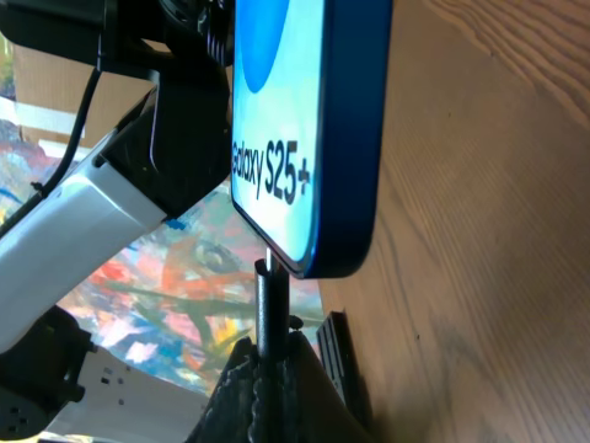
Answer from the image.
In three-dimensional space, how far apart are pixel 471,286 and the phone seen at 315,123 in millimetres? Return JSON. Answer: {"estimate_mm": 389}
What distance separates pixel 167,59 from the camera in millimetres? Return JSON. Answer: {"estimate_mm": 201}
Am I right that the phone seen at 315,123 is closer to the camera than pixel 471,286, or not? Return JSON. Answer: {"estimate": true}
Distance of pixel 231,277 from the lens in millimetres? Return JSON. Answer: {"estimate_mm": 1119}
Q: distance between pixel 231,277 and pixel 103,326 in millimetres? Return JSON. Answer: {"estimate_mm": 489}
